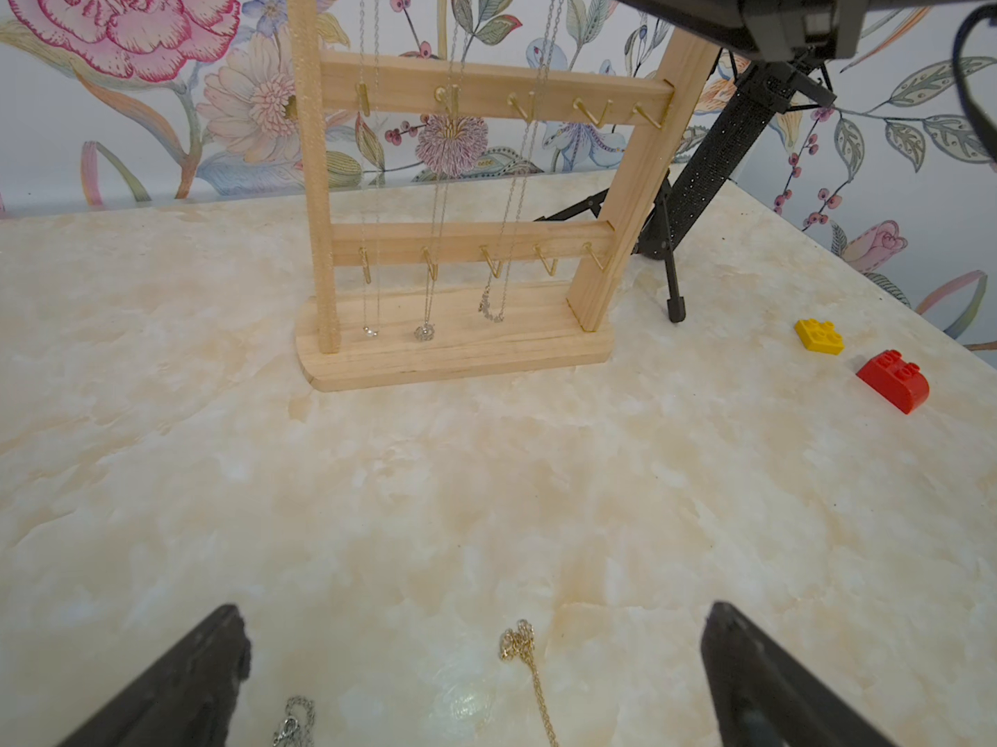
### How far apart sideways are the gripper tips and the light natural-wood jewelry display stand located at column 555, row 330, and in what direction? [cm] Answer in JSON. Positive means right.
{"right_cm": 6.4}

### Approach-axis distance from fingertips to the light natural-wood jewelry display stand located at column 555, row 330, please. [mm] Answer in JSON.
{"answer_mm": 294}

